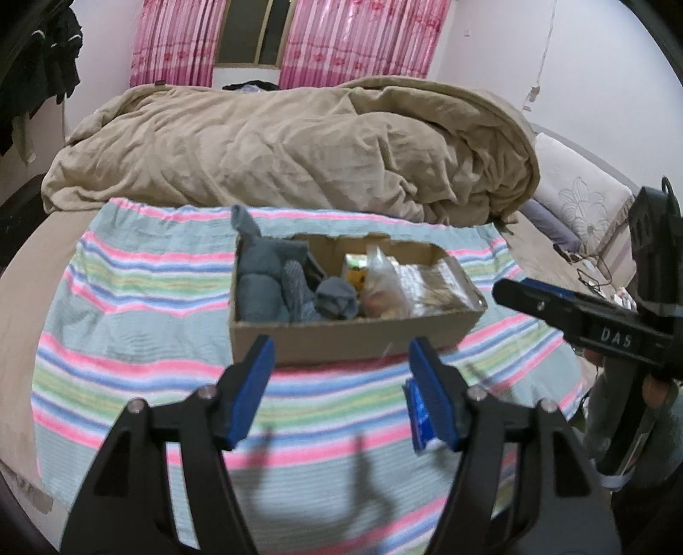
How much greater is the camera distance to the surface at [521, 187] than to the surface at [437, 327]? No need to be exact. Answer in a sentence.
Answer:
The camera's distance to the surface at [521, 187] is greater than its distance to the surface at [437, 327] by 308 millimeters.
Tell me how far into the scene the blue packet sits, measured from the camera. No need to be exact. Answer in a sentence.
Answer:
Measured from the camera, the blue packet is 198 millimeters away.
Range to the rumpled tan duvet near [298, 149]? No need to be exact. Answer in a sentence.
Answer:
The z-distance from the camera to the rumpled tan duvet near [298, 149] is 416 millimeters.
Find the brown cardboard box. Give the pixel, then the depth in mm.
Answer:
[341, 337], 207 millimeters
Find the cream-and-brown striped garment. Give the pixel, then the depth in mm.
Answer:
I can't see the cream-and-brown striped garment here.
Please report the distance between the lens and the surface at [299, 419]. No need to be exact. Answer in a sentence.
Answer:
The surface at [299, 419] appears at a camera distance of 193 millimeters.
